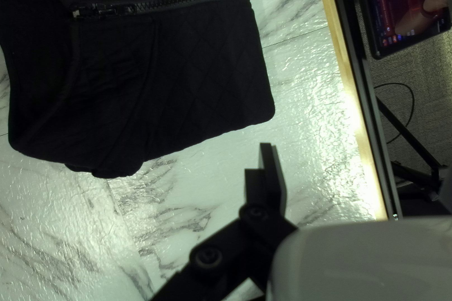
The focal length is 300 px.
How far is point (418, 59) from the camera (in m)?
1.275
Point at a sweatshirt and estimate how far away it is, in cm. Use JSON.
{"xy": [199, 72], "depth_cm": 33.2}
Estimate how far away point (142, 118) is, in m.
0.329
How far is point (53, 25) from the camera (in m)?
0.307
